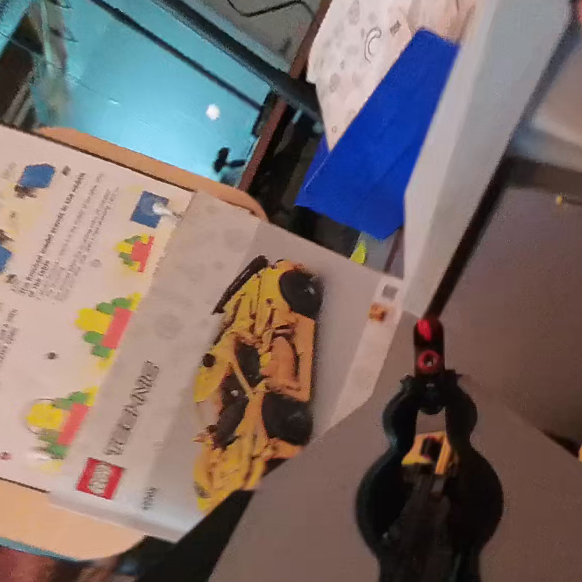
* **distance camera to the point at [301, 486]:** 9 centimeters
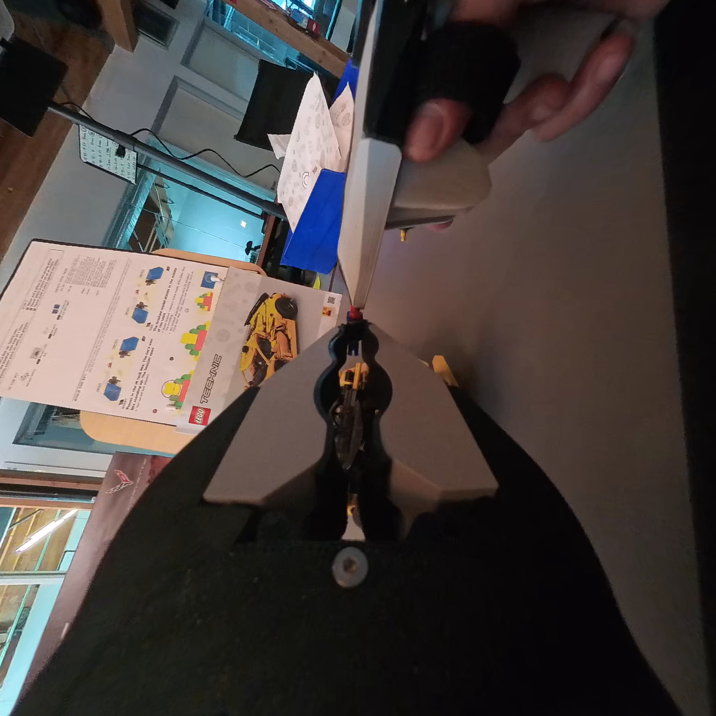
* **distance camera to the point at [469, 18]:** 9 centimeters
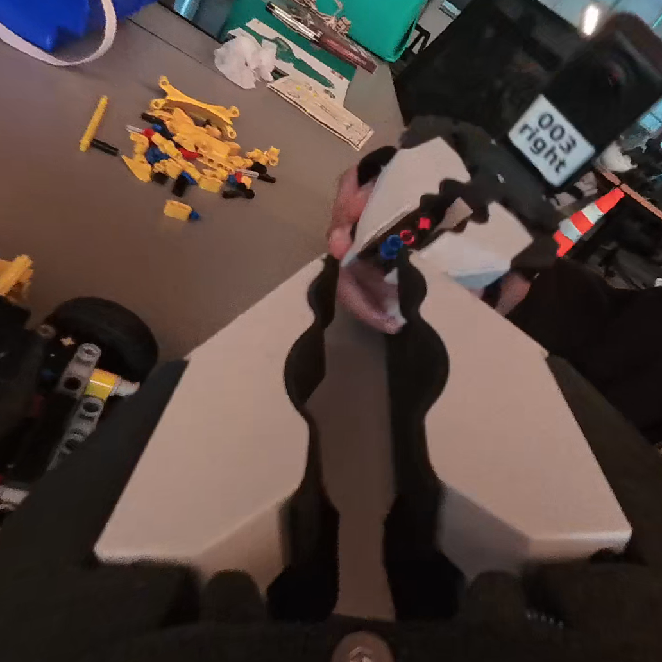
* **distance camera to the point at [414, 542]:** 24 centimeters
